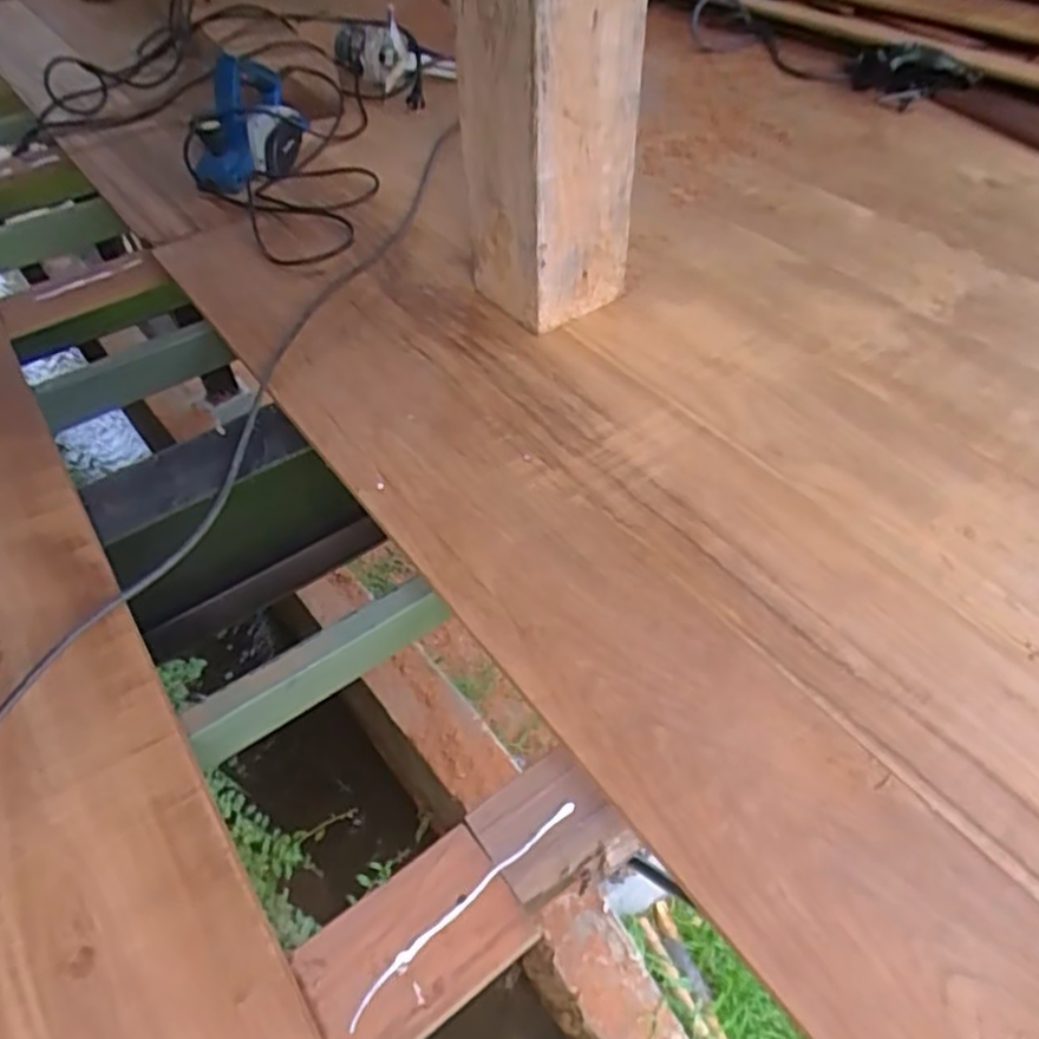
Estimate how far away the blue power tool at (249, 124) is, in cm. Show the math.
Edge pixels: (266, 66), (225, 195)
Actual size parallel to the image plane ≈ 21.3 cm
Apparent size = sqrt((266 - 225)^2 + (195 - 66)^2) = 135 px
Focal length ≈ 750 px
Depth = focal length * actual size / apparent size = 750 * 21.3 / 135 = 118.3 cm
